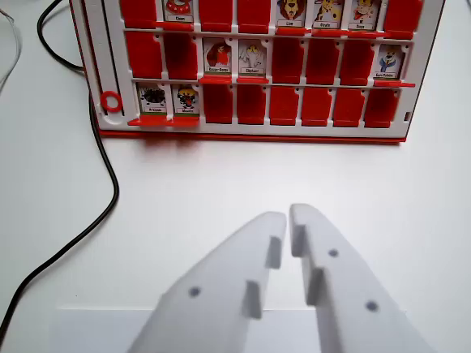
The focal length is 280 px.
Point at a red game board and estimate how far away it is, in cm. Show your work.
Location: (256, 74)
Endpoints: (86, 71), (424, 71)
Size in pixels = 424 - 86 = 338 px
True size: about 30.1 cm
Depth = focal length * true size / size in pixels = 280 * 30.1 / 338 = 24.9 cm
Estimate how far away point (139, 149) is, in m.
0.278
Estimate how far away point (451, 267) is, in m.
0.252
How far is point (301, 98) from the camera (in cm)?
26.5
